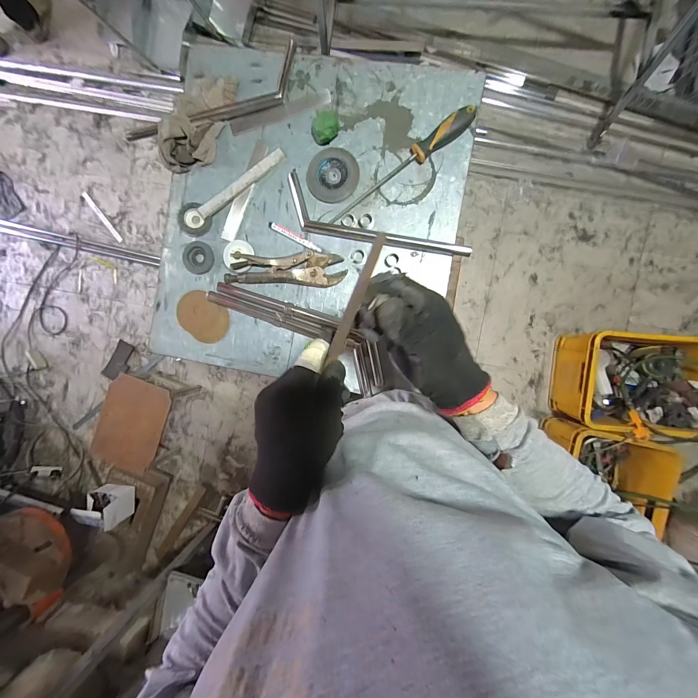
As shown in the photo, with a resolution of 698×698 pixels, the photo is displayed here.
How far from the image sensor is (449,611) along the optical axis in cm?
16.6

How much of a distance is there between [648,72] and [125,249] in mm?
2321

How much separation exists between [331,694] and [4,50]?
115.33 inches

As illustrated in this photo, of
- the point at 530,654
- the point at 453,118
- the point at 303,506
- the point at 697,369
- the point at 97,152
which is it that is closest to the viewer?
the point at 530,654

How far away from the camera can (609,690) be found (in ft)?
0.440

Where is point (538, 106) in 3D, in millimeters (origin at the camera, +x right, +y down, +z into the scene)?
(855, -1095, 1355)

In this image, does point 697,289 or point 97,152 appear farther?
point 97,152

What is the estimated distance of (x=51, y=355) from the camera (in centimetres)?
162.9

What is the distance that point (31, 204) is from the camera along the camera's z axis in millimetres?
1625

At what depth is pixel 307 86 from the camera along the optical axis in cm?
55.7

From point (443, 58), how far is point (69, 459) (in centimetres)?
275.4

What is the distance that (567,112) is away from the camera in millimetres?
1336

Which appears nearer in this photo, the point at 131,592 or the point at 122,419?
the point at 122,419

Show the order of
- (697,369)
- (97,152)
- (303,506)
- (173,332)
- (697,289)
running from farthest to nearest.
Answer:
(97,152), (697,289), (697,369), (173,332), (303,506)

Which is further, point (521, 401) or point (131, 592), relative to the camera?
point (131, 592)

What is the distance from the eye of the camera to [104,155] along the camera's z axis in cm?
151.1

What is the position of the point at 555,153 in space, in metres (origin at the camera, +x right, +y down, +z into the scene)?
(0.919, -0.873, 1.339)

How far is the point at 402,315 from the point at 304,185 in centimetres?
41.0

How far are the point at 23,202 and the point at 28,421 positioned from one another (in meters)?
1.198

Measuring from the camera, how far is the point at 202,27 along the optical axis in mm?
1443

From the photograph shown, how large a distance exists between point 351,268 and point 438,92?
0.344 metres

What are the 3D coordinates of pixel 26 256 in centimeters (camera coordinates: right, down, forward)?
(-177.4, -50.9, 165.1)

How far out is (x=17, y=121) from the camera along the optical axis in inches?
63.70
